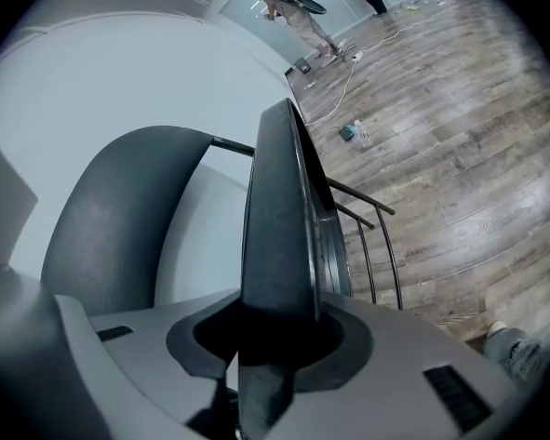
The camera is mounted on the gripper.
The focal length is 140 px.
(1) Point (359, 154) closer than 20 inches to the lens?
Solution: nope
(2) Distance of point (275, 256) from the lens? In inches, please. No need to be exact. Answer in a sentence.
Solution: Its depth is about 3 inches.
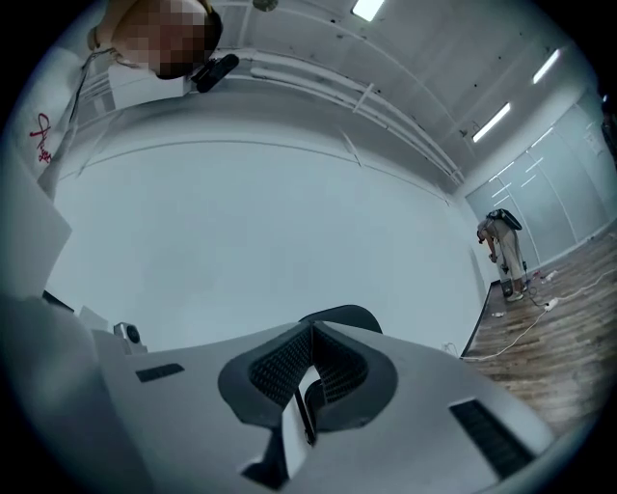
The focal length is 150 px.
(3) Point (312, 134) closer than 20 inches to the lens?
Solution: nope
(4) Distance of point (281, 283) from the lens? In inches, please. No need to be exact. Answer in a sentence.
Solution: Its depth is about 22 inches.
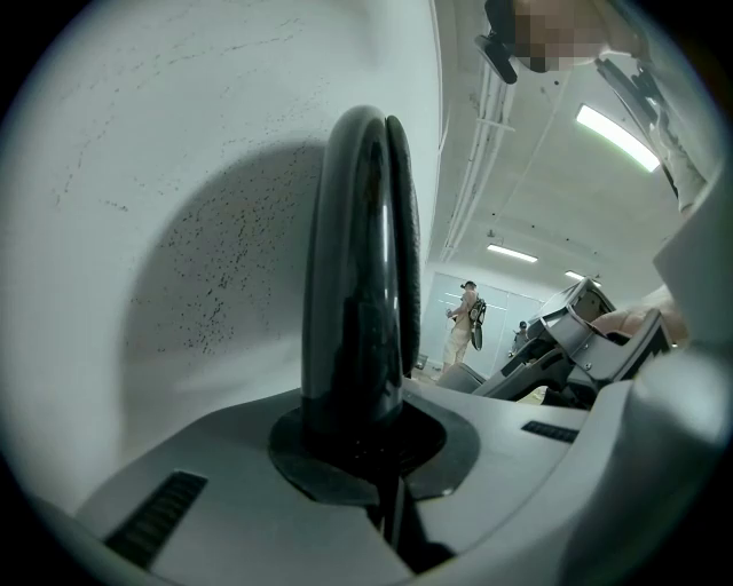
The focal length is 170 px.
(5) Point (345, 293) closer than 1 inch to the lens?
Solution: nope
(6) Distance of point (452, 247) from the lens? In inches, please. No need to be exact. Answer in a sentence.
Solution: Its depth is about 124 inches.
